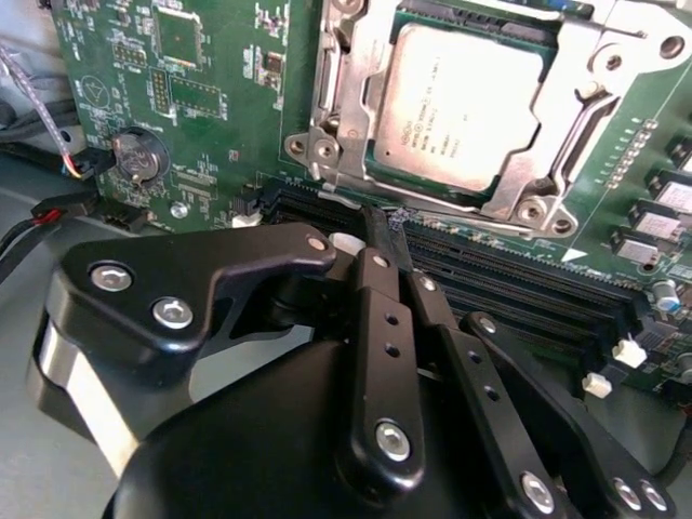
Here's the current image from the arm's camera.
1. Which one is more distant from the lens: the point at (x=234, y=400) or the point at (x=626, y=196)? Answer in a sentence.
I think the point at (x=626, y=196).
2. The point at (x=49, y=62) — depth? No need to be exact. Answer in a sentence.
The depth is 184 mm.
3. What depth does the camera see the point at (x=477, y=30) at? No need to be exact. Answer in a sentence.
It's 109 mm away.
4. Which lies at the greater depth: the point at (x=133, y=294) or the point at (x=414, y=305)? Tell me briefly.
The point at (x=414, y=305).
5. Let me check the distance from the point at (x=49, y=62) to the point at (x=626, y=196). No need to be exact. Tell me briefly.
Somewhere around 231 mm.
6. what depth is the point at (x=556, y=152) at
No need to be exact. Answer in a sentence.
It's 122 mm away.
